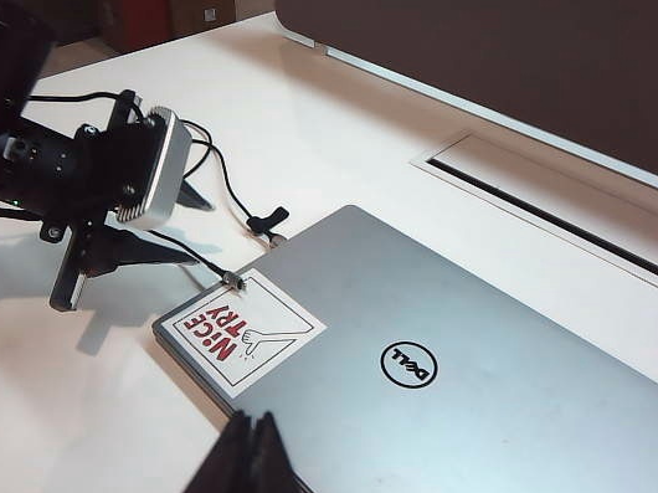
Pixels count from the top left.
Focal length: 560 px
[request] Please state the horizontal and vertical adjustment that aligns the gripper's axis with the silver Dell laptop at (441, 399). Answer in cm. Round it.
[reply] Right: 9 centimetres and down: 23 centimetres
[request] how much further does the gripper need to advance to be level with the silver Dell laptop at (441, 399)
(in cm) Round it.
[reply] About 20 centimetres
